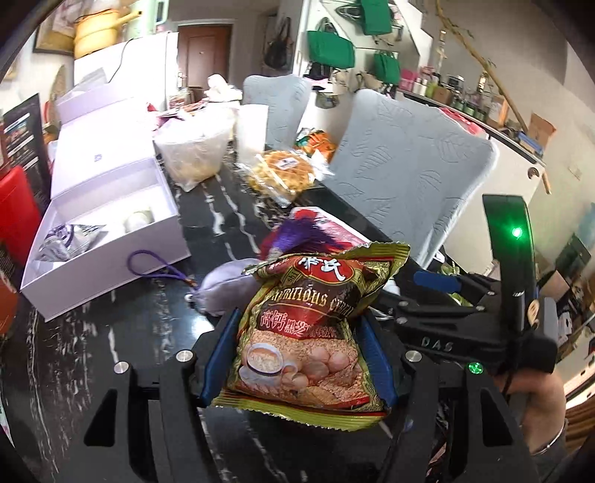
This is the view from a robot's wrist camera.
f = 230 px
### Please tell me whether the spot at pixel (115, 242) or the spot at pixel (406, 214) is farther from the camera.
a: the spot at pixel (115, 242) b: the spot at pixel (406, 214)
b

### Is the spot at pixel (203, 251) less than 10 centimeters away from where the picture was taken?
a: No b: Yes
a

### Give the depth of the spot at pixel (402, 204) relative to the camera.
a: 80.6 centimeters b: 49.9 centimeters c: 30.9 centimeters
b

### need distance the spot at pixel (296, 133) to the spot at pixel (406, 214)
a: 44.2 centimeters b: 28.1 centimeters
a

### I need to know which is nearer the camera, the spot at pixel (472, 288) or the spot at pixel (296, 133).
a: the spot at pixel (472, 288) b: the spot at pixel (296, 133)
a

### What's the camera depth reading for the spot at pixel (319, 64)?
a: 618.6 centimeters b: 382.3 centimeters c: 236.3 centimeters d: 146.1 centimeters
d

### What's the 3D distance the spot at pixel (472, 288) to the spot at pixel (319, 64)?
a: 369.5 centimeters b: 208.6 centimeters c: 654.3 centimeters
b

